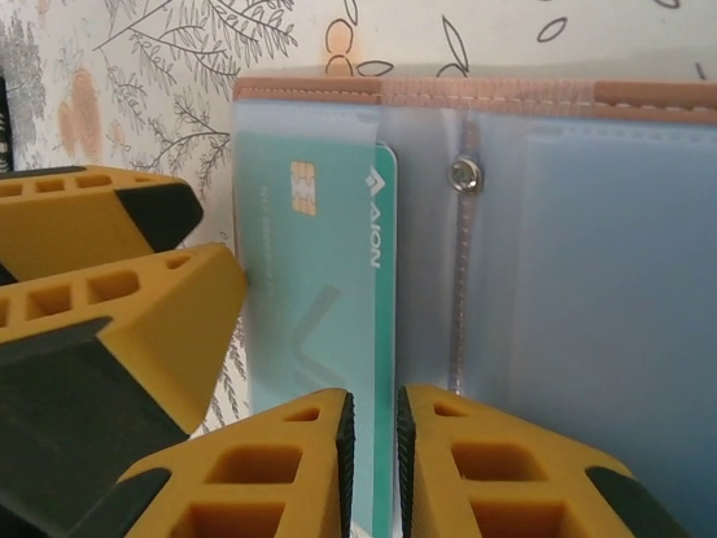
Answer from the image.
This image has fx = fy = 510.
I need the distance between the fingertips and the teal credit card. Measure in cm.

4.9 cm

